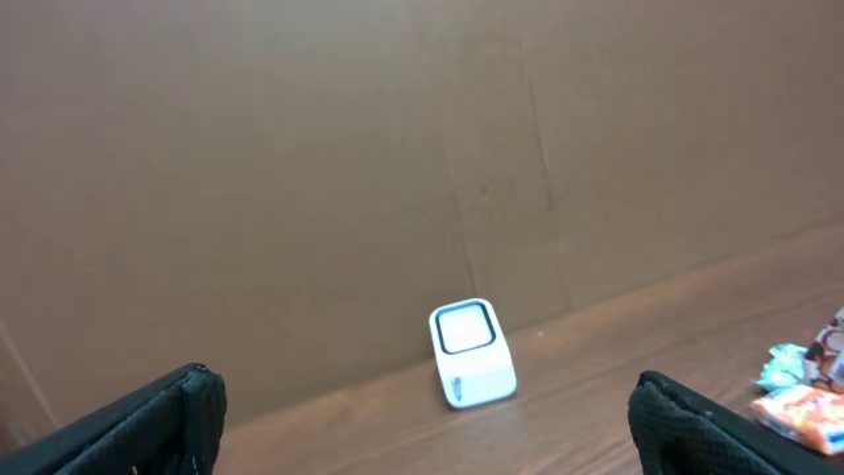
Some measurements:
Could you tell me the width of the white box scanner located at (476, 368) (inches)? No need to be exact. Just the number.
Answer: 3
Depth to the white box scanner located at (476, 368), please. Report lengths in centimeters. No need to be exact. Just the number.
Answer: 52
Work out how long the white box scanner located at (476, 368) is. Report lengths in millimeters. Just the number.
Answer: 141
